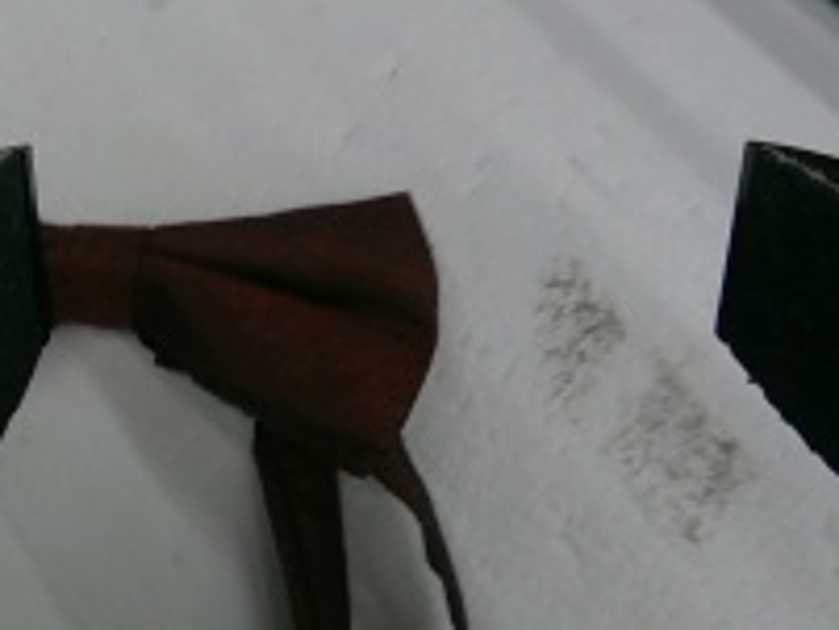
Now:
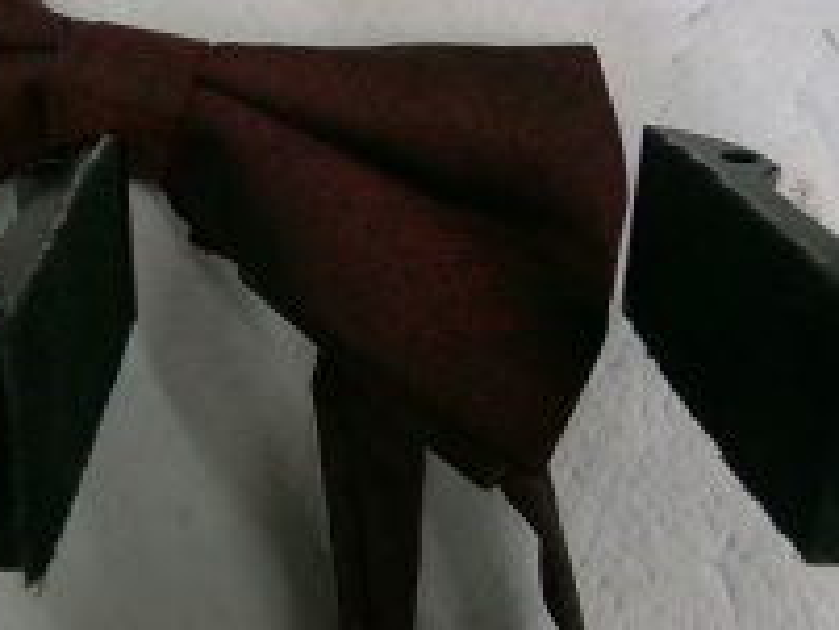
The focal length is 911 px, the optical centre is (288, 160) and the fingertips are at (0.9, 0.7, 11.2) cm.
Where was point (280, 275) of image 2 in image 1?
[213, 365]
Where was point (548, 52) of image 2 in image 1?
[379, 200]
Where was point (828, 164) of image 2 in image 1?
[589, 246]
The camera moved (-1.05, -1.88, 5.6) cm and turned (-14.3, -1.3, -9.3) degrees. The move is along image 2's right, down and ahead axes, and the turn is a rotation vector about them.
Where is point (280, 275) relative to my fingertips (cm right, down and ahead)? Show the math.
In image 1: (213, 365)
Lens distortion: small
With the camera's turn undone = (213, 365) rotated by (14.3, 1.3, 9.3) degrees = (222, 122)
Shift in y = 122 - 275 = -153 px
Pixels from centre = 122 - 160 = -38 px
Depth = (focal length × move down - pixels from centre × move ahead) / shift = (911 × (-1.88) - (-38) × 5.6) / (-153) = (-1712.68 - (-212.8)) / (-153) = -1499.88 / (-153) = 9.8 cm
Right of the camera = (x - centre x) × depth / focal length = (280 - 288) × 9.8 / 911 = -0.1 cm
Down from the camera = (y - centre y) × depth / focal length = (275 - 160) × 9.8 / 911 = 1.2 cm
From the fingertips = (right, down, depth) - fingertips = (-0.1, 1.2, 9.8) - (0.9, 0.7, 11.2) = (-1.0, 0.5, -1.4) cm
Between the fingers? yes
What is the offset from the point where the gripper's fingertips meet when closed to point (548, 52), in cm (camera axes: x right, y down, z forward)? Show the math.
In image 1: (379, 200)
Lens distortion: small
With the camera's turn undone = (379, 200) rotated by (14.3, 1.3, 9.3) degrees = (413, -13)
Shift in x = 413 - 548 = -135 px
Pixels from centre = 413 - 288 = 125 px
Depth = (focal length × move right - pixels from centre × move ahead) / shift = (911 × (-1.05) - 125 × 5.6) / (-135) = (-956.55 - 700) / (-135) = -1656.55 / (-135) = 12.3 cm
Right of the camera = (x - centre x) × depth / focal length = (548 - 288) × 12.3 / 911 = 3.5 cm
Down from the camera = (y - centre y) × depth / focal length = (52 - 160) × 12.3 / 911 = -1.5 cm
From the fingertips = (right, down, depth) - fingertips = (3.5, -1.5, 12.3) - (0.9, 0.7, 11.2) = (2.6, -2.2, 1.1) cm
Between the fingers? no
